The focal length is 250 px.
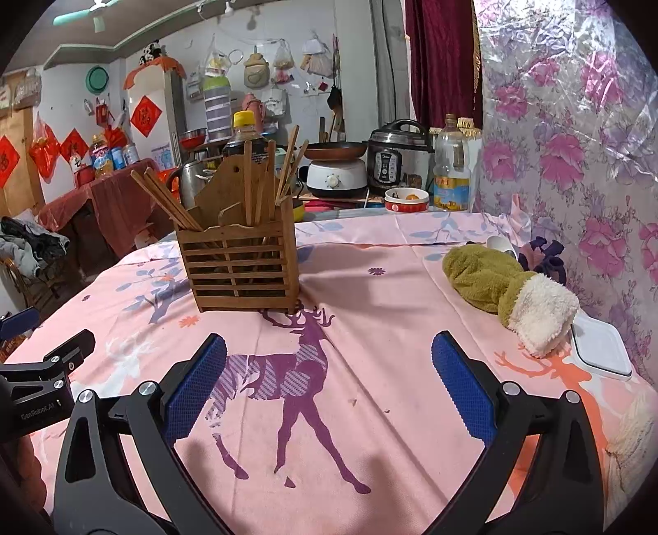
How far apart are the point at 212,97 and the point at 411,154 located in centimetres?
181.8

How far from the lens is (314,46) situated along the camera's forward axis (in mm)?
1670

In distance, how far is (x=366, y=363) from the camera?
0.22 m

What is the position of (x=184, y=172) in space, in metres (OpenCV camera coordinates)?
(-0.616, -0.388, 0.899)

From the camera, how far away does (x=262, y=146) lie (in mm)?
327

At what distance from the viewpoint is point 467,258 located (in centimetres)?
28.2

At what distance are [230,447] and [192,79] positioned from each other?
2853 millimetres

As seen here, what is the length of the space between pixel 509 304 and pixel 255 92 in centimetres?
251.4

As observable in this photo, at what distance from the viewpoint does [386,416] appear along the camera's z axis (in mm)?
168

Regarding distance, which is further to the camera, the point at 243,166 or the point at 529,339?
the point at 243,166

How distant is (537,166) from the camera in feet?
1.20

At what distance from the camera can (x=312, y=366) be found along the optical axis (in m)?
0.22

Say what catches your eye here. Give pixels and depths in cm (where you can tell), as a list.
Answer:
- cooker [401, 158]: 79.1 cm
- white flat lid [600, 345]

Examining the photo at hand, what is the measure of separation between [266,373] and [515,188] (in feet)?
2.04

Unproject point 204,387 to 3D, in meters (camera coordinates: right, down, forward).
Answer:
(-0.049, 0.049, 0.082)

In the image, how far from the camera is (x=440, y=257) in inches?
16.15

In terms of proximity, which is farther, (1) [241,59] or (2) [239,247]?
(1) [241,59]

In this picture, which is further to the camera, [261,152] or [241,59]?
[241,59]
